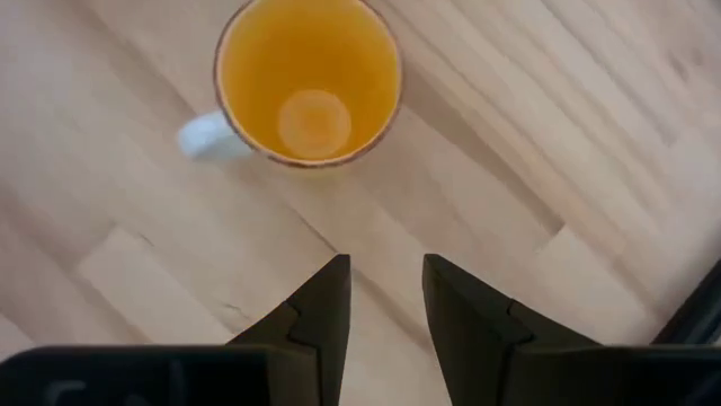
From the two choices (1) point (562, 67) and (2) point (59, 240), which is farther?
(1) point (562, 67)

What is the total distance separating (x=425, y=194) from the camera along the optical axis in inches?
10.93

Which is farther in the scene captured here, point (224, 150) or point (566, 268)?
point (566, 268)

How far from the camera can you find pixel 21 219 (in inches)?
9.68

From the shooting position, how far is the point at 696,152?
0.305 meters

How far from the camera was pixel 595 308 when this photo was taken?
0.290 m

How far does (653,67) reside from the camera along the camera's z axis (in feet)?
0.994

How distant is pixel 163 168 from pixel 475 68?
0.244 m

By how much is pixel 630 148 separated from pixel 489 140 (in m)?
0.121

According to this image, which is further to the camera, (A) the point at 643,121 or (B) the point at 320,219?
(A) the point at 643,121

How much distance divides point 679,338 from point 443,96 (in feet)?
0.868

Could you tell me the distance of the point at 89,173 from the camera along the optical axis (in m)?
0.252

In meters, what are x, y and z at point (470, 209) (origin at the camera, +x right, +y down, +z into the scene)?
(0.086, 0.003, 0.281)

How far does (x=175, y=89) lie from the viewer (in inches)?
10.26

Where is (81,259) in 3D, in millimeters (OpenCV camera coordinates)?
(-188, 37, 249)

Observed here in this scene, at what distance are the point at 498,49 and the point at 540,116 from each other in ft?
0.206

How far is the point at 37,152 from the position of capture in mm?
249
